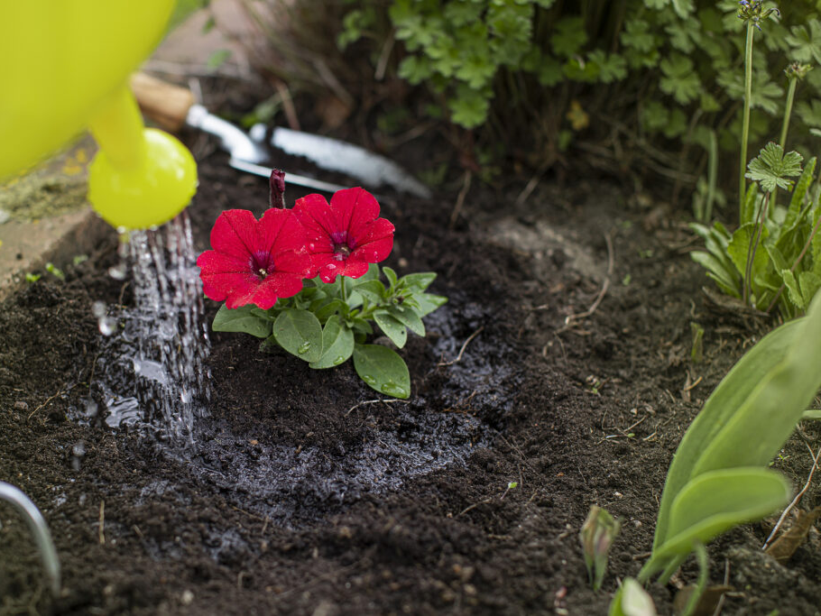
the trowel metal blade at <343, 159> end-to-end length - 16 cm
3D dist the garden trowel at <283, 140> to the trowel metal blade at <343, 159> - 6 cm
camera depth of the trowel metal blade at <343, 159> - 72 cm
